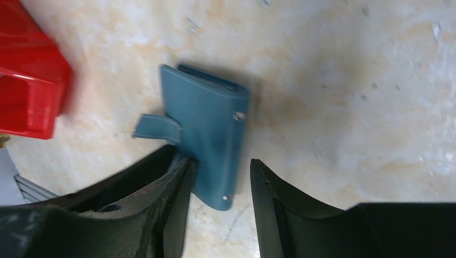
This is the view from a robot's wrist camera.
**what's the forward distance to the red bin located at column 35, row 69 from the fingertips along the gripper's pointing direction
[cm] No need to be exact. Answer in JSON.**
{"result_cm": 12}

**What lateral correction lines the TCP up with the red bin located at column 35, row 69? [cm] No need to be exact. Answer in JSON. Use signs: + is right.**
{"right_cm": -20}

